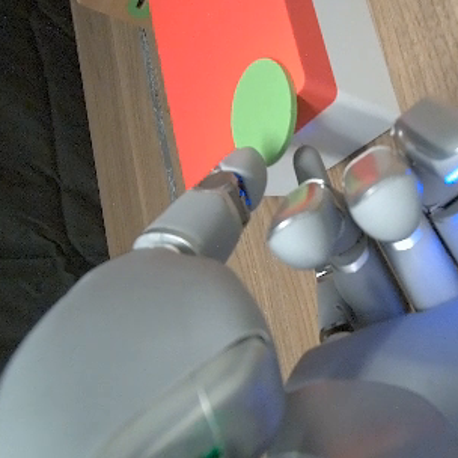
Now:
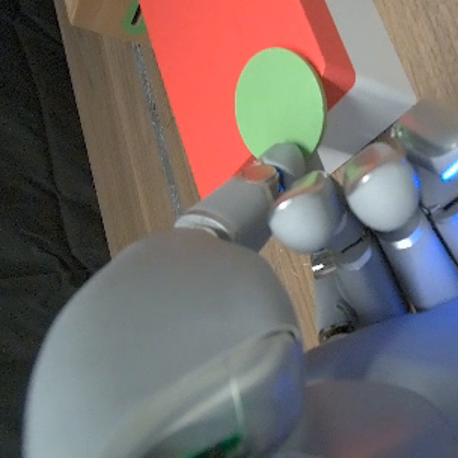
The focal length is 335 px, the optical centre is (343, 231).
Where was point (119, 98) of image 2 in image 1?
[124, 87]
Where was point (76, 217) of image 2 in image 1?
[76, 206]
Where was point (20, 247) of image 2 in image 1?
[19, 231]
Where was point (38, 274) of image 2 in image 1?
[35, 259]
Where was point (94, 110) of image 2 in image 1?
[99, 101]
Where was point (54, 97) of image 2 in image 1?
[63, 89]
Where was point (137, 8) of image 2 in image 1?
out of view
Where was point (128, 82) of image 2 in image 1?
[133, 71]
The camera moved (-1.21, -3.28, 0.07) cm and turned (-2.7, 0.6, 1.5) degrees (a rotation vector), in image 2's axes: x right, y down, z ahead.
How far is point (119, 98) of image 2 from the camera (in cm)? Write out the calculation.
Same point in image 1: (124, 87)
Lens distortion: small, but non-square pixels can throw off triangulation
Estimated depth ≈ 46.5 cm
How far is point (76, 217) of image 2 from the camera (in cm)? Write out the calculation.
Same point in image 1: (76, 206)
Lens distortion: small
With the camera's turn undone = (76, 206) rotated by (2.7, -0.6, -1.5) degrees = (68, 197)
Disparity in y = 197 − 217 = -20 px
Pixels from centre = 197 − 231 = -34 px
Depth = (focal length × move down − pixels from centre × move ahead) / disparity = (335 × (-3.28) − (-34) × 0.07) / (-20) = (-1098.8 − (-2.38)) / (-20) = -1096.42 / (-20) = 54.8 cm
